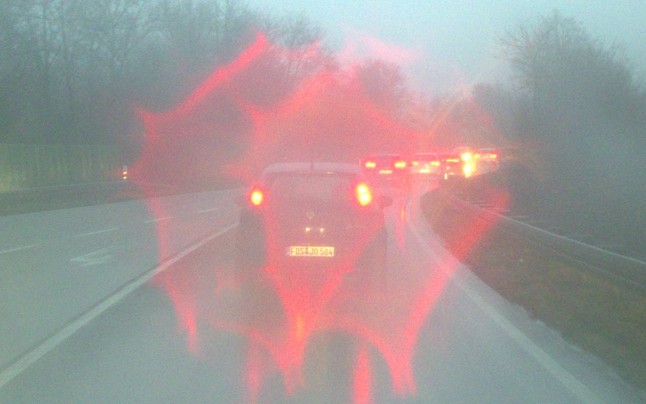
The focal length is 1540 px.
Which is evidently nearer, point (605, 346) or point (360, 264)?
point (605, 346)

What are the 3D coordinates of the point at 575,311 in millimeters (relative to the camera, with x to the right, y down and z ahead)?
(2441, 1049, 14935)

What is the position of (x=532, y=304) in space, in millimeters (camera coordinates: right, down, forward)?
(2190, 1067, 16113)

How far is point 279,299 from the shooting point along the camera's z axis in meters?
15.5

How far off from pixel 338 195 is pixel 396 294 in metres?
1.14

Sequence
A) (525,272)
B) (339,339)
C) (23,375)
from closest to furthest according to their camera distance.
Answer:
(23,375), (339,339), (525,272)

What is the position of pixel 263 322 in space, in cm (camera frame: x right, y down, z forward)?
(-61, 121, 1553)

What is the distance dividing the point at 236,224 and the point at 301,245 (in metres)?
0.68

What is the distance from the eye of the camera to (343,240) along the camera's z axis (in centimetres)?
1549

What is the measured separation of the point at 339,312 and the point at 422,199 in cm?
4225

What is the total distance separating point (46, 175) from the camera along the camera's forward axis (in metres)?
43.2

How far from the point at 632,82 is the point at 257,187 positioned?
21.3 metres

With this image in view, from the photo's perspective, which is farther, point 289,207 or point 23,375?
point 289,207

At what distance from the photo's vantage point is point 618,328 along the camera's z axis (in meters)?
13.7

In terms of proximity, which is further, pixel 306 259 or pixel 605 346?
pixel 306 259

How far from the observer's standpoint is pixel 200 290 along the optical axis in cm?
1550

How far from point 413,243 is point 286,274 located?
1.32m

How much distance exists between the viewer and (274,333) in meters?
15.5

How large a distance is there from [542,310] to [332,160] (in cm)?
261

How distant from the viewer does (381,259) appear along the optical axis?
50.7 ft

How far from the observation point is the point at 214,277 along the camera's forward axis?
15637mm

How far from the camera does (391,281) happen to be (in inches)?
609

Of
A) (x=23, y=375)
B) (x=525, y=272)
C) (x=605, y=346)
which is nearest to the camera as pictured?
(x=23, y=375)
